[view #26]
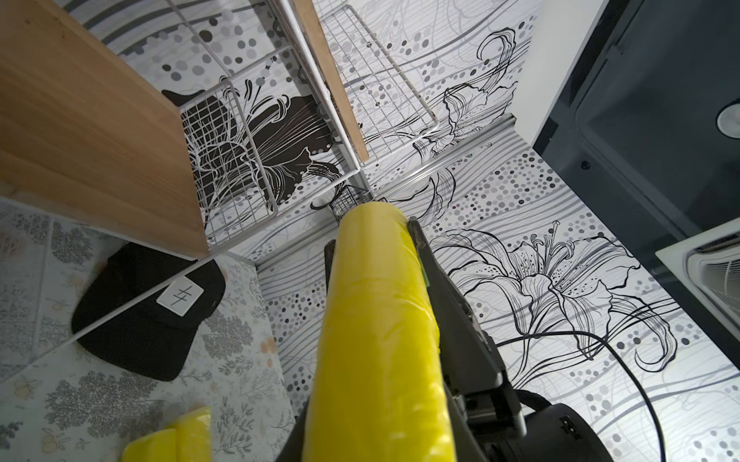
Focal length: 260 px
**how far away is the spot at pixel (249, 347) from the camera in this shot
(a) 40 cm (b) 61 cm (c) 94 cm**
b

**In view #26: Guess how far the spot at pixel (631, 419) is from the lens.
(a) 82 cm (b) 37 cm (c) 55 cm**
c

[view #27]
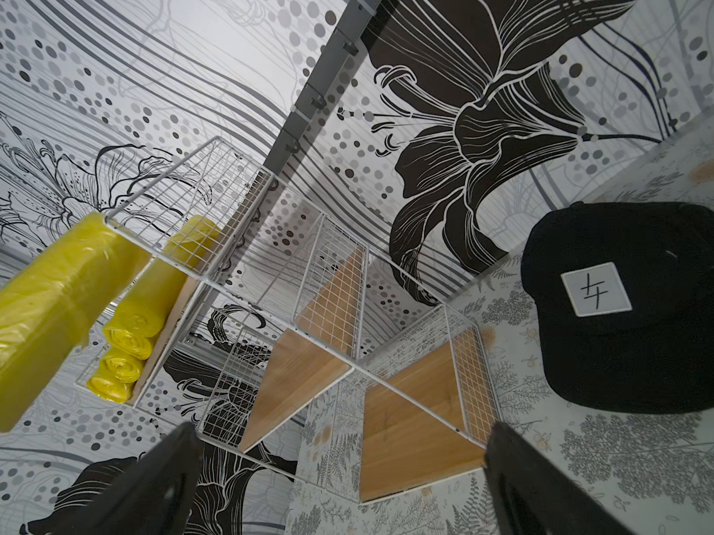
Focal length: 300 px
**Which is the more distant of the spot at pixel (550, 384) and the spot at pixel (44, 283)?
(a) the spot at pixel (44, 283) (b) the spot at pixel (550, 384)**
b

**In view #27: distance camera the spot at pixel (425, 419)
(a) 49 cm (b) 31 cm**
a

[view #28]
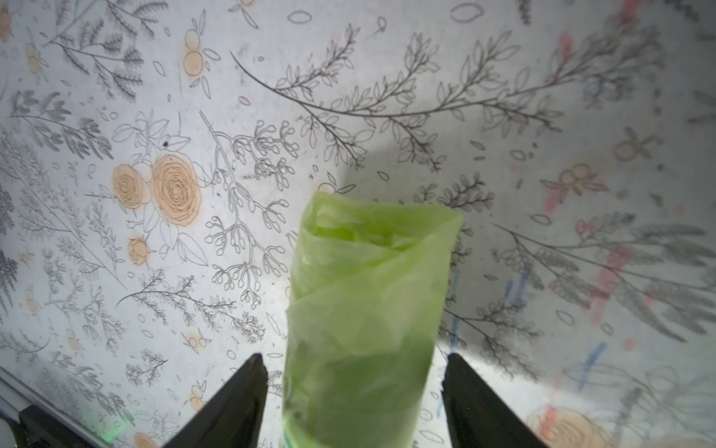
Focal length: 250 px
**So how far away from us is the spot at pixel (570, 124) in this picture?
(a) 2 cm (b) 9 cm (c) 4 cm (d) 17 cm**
b

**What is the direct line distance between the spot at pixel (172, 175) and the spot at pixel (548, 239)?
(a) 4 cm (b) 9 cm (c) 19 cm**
c

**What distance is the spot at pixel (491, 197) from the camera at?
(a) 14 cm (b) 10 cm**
b

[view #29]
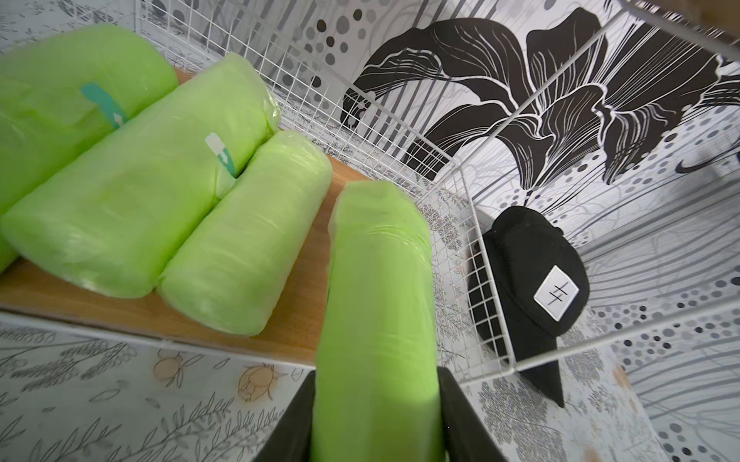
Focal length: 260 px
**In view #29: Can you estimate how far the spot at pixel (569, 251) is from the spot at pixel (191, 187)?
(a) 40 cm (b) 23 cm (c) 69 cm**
a

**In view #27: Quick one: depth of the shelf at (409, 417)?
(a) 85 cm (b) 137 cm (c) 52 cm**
c

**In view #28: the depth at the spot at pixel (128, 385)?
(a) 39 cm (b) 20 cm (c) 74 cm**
b

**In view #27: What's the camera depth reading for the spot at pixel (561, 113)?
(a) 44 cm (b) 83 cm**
a

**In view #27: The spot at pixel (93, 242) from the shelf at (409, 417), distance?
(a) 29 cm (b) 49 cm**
b

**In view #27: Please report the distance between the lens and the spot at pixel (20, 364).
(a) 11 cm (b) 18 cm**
b

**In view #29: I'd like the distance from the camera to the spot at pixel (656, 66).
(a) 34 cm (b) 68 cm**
a

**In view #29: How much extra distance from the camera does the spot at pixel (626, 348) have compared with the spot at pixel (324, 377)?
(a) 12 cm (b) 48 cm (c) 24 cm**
b

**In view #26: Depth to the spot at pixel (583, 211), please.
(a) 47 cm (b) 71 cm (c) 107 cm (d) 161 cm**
b

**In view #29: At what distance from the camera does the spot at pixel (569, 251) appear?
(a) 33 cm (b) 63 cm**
a

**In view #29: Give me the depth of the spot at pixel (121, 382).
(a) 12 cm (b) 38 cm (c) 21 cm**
a

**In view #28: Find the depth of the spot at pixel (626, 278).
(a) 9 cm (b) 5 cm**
a

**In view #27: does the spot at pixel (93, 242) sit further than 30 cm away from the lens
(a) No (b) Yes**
a

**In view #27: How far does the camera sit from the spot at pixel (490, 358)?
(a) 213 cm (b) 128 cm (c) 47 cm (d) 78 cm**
c

